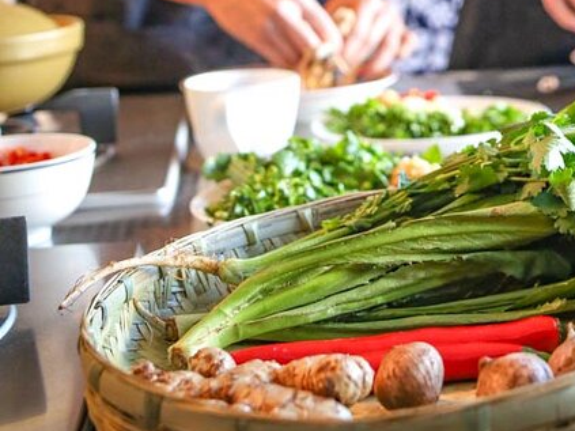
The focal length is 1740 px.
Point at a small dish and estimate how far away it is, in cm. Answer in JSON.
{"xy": [441, 142], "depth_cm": 130.0}
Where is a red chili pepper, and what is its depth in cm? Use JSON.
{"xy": [430, 335], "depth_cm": 92.9}
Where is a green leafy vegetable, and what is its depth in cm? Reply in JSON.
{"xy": [488, 233], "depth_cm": 96.9}
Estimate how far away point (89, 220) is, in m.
1.244
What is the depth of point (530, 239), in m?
0.974
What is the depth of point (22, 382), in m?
0.949
